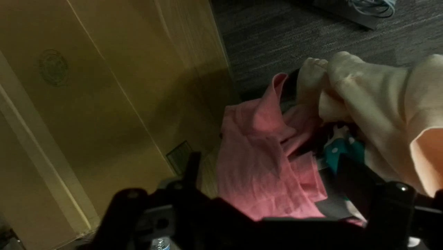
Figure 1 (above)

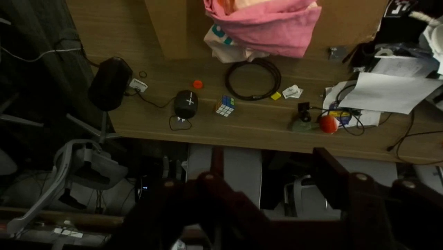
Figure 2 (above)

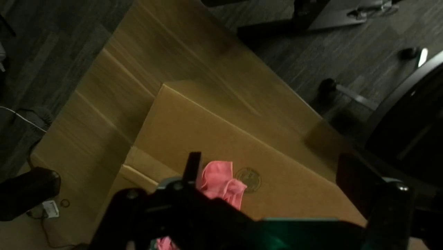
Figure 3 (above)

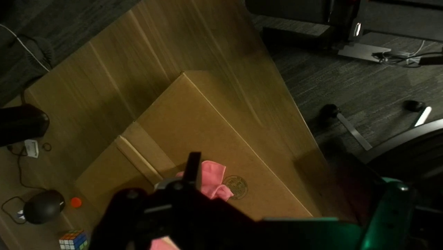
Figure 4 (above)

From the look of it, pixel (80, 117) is 0.836 m from the camera.
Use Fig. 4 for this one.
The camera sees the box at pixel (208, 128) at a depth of 0.477 m.
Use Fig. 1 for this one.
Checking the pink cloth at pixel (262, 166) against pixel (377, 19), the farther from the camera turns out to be pixel (377, 19).
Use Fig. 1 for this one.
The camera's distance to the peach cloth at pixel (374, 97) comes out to 0.203 m.
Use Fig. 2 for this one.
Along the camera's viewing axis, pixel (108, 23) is 0.834 m out.
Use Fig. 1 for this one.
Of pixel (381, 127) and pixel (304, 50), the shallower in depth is pixel (381, 127).
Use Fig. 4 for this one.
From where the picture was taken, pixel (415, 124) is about 1.330 m away.
